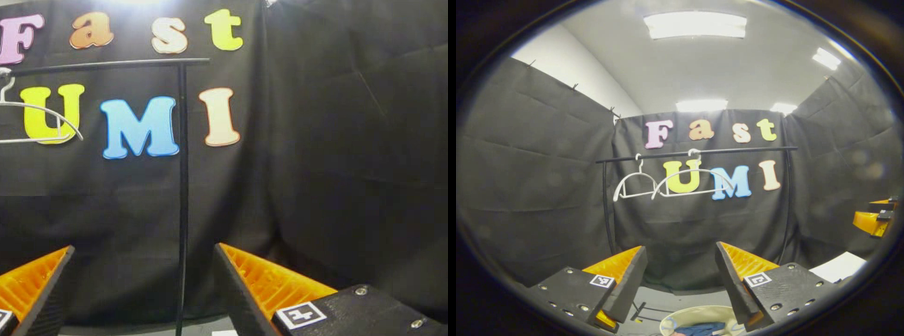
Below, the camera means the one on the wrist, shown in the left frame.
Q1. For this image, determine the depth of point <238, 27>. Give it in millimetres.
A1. Roughly 1301 mm from the viewpoint.

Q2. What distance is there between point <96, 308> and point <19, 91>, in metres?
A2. 1.302 m

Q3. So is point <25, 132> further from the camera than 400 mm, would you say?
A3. Yes

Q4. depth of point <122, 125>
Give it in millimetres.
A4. 1161 mm or so.

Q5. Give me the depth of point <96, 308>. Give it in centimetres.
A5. I'd say 114.5 cm.

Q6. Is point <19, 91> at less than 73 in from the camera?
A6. Yes

